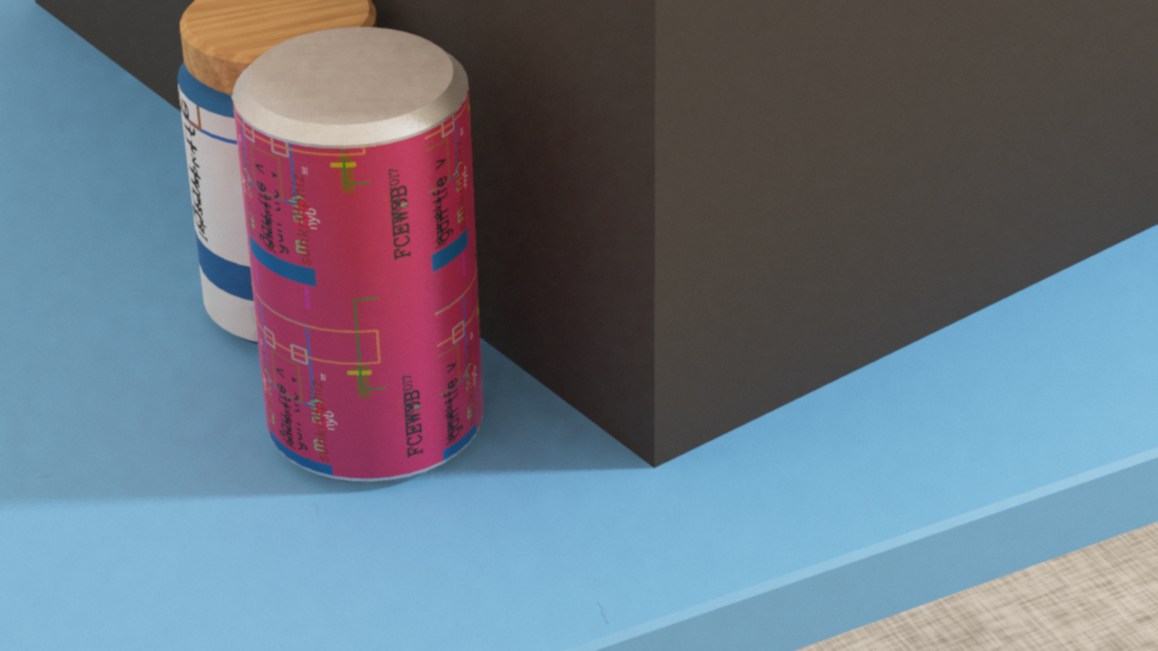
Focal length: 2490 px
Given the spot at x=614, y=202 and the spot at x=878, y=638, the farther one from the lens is the spot at x=878, y=638.
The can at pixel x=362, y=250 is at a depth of 691 millimeters.
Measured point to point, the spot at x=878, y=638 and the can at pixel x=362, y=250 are 1261 millimeters apart.
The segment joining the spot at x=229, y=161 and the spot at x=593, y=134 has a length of 122 millimeters.
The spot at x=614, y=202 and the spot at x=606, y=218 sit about 8 millimeters from each other.
